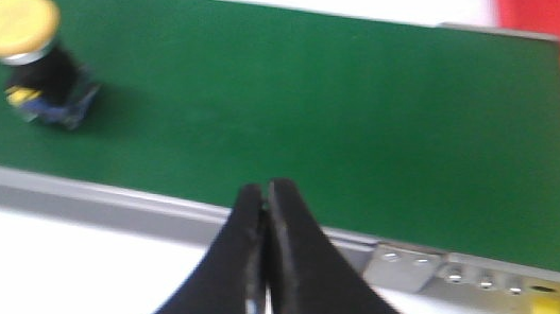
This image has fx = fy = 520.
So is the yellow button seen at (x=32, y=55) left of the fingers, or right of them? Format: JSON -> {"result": "left"}
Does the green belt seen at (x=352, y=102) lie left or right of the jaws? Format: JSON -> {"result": "right"}
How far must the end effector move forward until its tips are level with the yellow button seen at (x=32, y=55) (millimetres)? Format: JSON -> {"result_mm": 135}
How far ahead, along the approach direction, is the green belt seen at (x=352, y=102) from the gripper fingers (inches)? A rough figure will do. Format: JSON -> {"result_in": 7}
